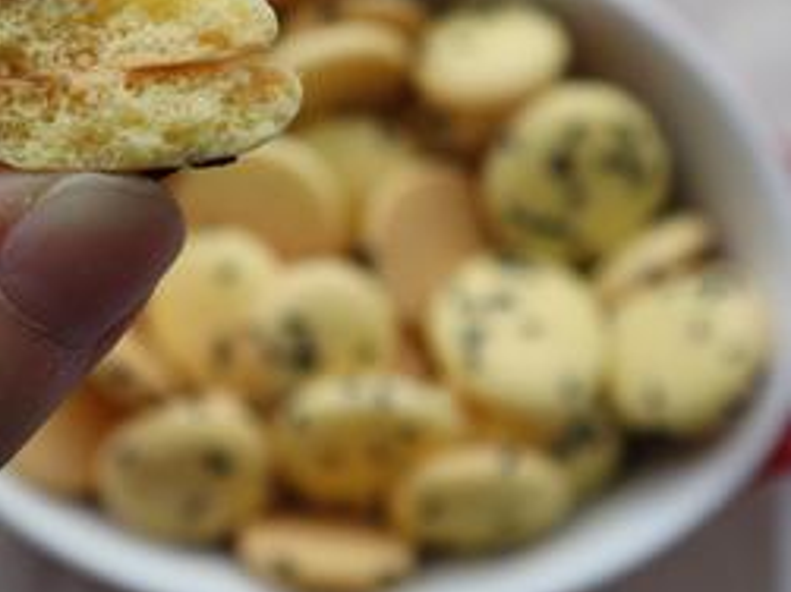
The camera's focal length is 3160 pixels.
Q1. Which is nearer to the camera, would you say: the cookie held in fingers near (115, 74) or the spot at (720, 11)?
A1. The cookie held in fingers near (115, 74)

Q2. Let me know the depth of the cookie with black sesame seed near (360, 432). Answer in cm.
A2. About 41.2 cm

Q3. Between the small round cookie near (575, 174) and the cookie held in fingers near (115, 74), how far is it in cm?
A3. About 13.4 cm

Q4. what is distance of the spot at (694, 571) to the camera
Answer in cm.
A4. About 44.8 cm

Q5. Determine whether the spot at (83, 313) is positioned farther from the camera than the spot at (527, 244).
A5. No

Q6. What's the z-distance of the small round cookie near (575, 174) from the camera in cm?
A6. About 43.0 cm

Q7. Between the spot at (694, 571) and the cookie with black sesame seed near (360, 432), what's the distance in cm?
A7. About 6.4 cm

